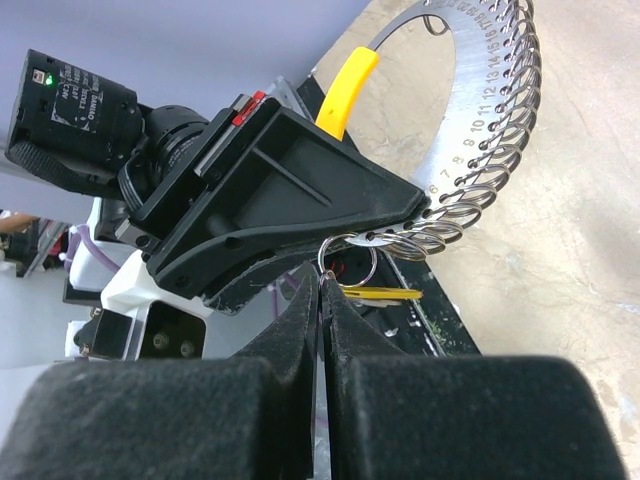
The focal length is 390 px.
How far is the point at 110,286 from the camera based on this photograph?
206 mm

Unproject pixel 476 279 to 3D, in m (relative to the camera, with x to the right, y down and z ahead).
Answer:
(0.141, 0.032, 0.367)

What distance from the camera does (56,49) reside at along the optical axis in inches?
18.55

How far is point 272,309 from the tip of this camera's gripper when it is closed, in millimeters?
388

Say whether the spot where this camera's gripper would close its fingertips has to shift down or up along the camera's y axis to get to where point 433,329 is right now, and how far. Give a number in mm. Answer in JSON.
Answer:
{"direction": "down", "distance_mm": 69}

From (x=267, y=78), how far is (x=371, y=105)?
200 mm

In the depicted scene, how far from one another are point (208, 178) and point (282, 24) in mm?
458

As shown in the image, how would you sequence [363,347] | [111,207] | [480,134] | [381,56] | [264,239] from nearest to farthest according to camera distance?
[363,347]
[480,134]
[264,239]
[111,207]
[381,56]

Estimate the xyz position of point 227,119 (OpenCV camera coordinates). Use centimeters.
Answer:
(-4.6, -5.8, 18.2)

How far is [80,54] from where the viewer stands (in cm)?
48.5

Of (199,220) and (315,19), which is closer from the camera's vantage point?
(199,220)

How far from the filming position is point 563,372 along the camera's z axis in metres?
0.034

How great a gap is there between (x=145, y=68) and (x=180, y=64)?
1.81 inches

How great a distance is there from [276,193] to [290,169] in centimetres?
1.3

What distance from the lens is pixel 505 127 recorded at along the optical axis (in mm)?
139

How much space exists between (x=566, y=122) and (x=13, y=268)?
164.8cm

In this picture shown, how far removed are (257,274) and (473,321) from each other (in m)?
0.245

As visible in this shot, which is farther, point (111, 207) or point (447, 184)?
point (111, 207)

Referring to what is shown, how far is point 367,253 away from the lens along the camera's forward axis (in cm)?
43.5

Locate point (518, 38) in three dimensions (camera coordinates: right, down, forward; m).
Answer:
(0.074, -0.079, 0.149)

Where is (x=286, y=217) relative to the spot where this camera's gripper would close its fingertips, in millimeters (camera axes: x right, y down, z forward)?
(-16, -28, 21)

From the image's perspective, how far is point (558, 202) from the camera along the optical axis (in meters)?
0.335

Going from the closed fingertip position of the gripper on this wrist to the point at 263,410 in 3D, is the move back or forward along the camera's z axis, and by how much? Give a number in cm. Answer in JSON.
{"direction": "back", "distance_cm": 11.3}

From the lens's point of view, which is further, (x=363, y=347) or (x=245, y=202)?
(x=245, y=202)

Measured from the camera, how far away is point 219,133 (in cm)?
18.3

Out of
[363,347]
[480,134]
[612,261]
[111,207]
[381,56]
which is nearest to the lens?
[363,347]

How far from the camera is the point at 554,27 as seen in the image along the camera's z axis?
0.366 meters
